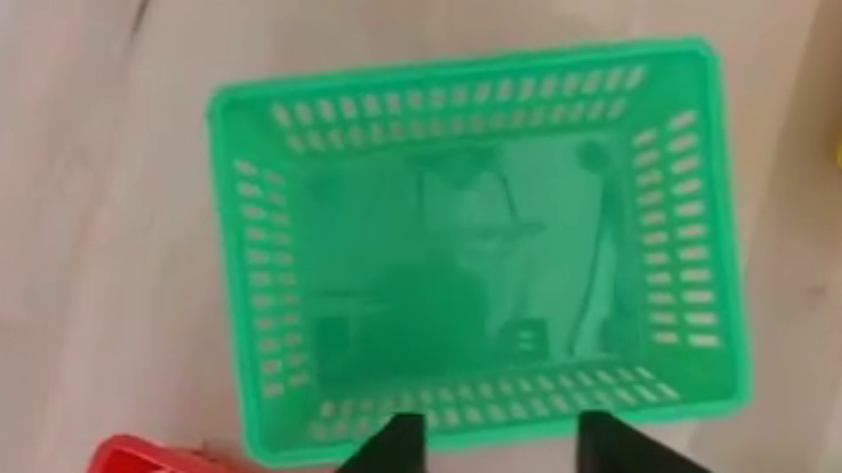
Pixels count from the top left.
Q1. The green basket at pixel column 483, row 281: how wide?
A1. About 151 mm.

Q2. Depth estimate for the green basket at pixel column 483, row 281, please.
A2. About 277 mm.

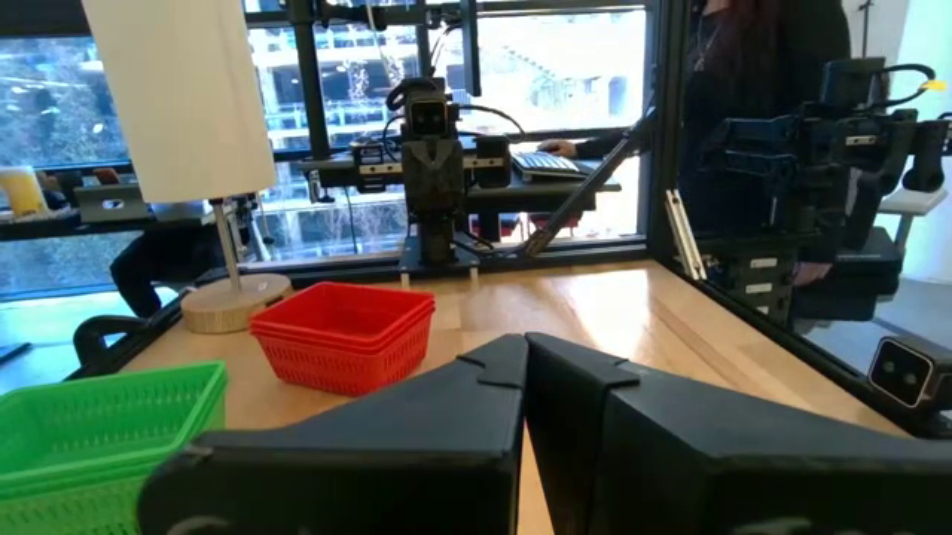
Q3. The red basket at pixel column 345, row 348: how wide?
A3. About 175 mm.

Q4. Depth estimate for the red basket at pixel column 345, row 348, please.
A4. About 438 mm.

